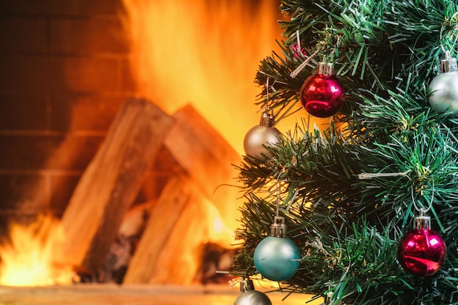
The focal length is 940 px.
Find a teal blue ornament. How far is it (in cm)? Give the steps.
Location: (277, 254)
Edges: (276, 280), (278, 216)
Span in the image = √((278 − 276)² + (280 − 216)²) = 64 px
Physical span ≈ 4.3 cm
Distance from the camera = focal length × physical span ÷ span in the image = 940 × 4.3 ÷ 64 = 63.2 cm
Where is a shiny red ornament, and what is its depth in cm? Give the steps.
Location: (421, 249)
Edges: (421, 276), (423, 215)
Span in the image = √((423 − 421)² + (276 − 215)²) = 61 px
Physical span ≈ 3.8 cm
Distance from the camera = focal length × physical span ÷ span in the image = 940 × 3.8 ÷ 61 = 58.6 cm
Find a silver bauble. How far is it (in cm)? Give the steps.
Location: (261, 137)
Edges: (252, 156), (273, 115)
Span in the image = √((273 − 252)² + (156 − 115)²) = 46 px
Physical span ≈ 3.4 cm
Distance from the camera = focal length × physical span ÷ span in the image = 940 × 3.4 ÷ 46 = 69.5 cm
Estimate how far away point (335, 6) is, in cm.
65.1
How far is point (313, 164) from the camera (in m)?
0.645
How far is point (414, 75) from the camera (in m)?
0.630
